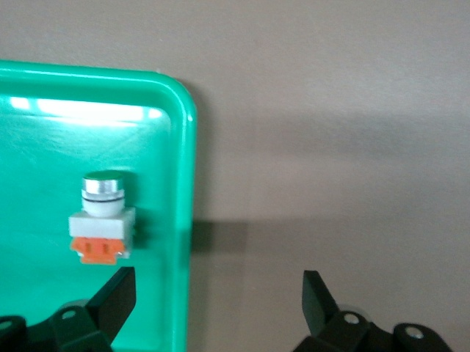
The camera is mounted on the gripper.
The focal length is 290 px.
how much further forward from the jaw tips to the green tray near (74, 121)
Roughly 0.051m.

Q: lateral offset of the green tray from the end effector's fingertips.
0.109m left.

